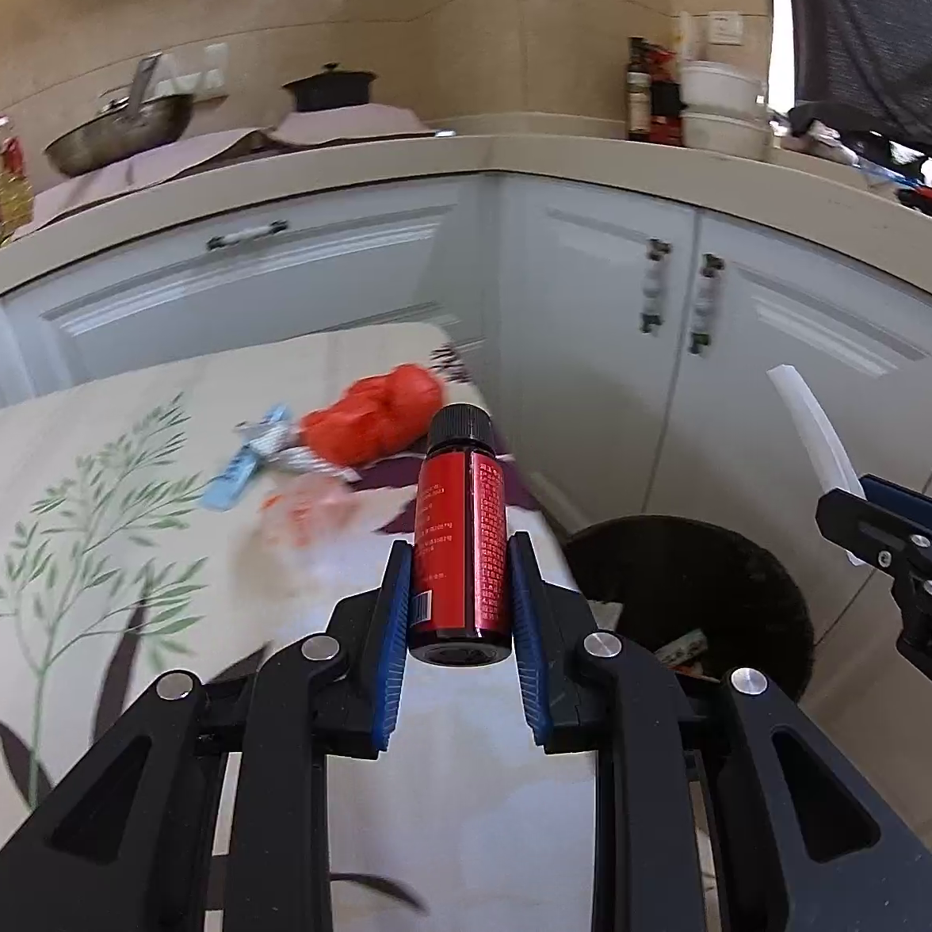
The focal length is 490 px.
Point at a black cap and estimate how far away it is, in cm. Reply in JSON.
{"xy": [459, 425], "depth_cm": 13.3}
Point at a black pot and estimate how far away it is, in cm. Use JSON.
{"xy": [331, 89], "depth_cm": 73.5}
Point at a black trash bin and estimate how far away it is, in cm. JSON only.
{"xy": [679, 575], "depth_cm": 47.3}
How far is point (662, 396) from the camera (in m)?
0.596
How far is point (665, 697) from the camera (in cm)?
6.3
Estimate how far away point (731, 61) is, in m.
0.694
